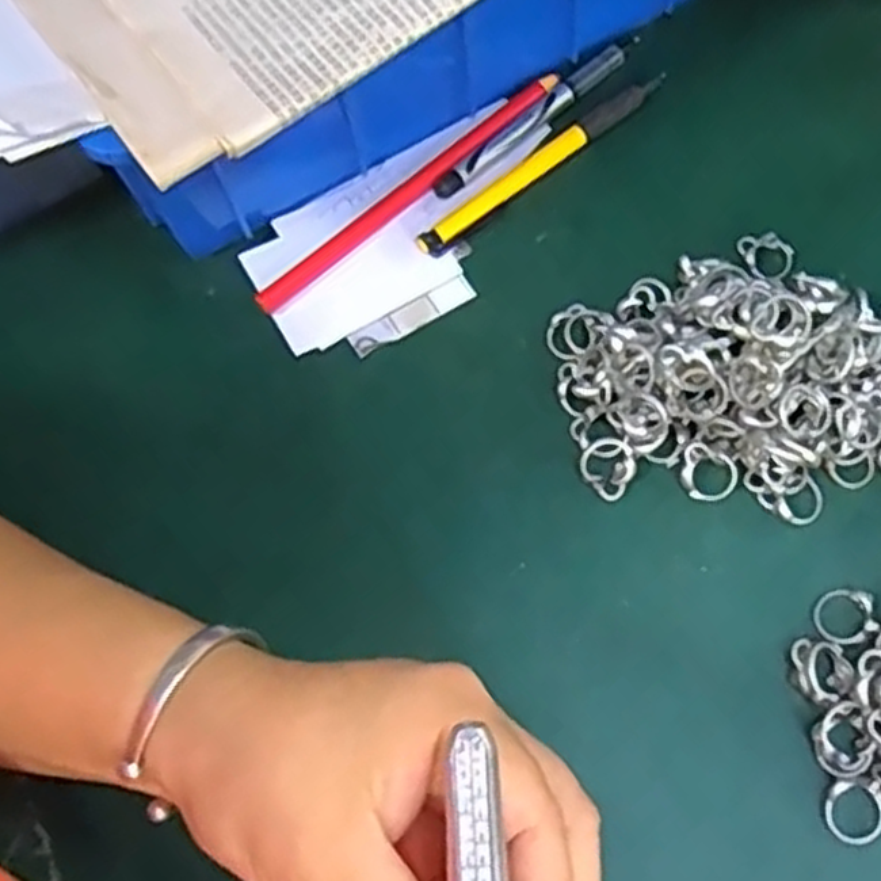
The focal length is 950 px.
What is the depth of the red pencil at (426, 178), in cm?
40.2
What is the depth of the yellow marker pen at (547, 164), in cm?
41.3
